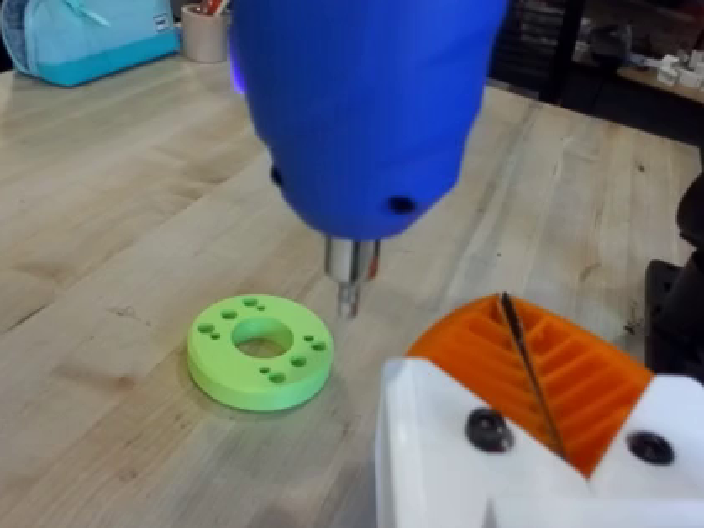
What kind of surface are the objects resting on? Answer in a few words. A light wooden tabletop
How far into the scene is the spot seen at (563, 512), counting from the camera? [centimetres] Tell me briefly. 7.1 cm or so.
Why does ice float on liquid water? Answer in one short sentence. Ice floats because it is less dense than liquid water.
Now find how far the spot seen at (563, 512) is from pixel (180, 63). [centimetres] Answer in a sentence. It's about 79.5 cm.
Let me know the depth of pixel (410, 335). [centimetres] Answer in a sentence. It's 42.1 cm away.
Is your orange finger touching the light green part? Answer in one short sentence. No, my orange finger is not touching the light green part.
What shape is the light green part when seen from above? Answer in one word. Round
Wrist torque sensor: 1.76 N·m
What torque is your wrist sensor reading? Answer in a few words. 1.76 N·m
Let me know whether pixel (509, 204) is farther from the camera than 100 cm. no
